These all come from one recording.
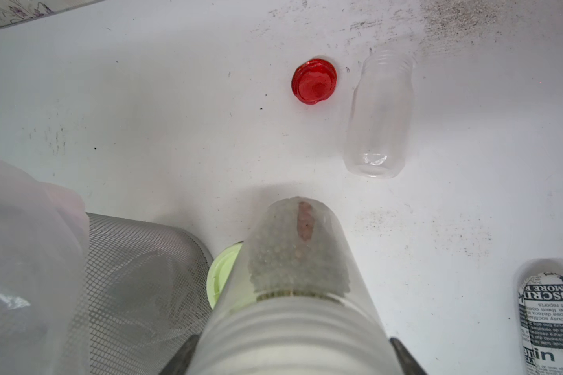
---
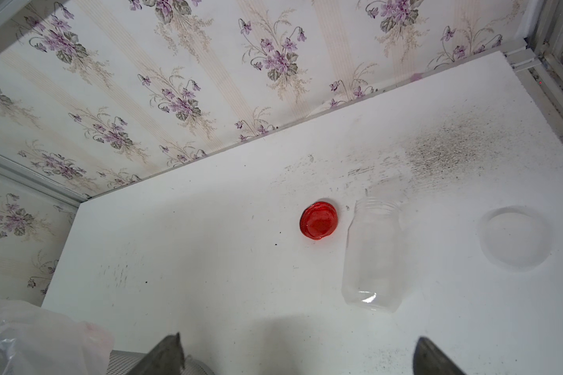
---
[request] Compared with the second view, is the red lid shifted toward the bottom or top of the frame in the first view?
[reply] top
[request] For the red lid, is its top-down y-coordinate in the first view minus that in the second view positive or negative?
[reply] negative
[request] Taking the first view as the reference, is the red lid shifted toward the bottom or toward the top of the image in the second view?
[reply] toward the bottom
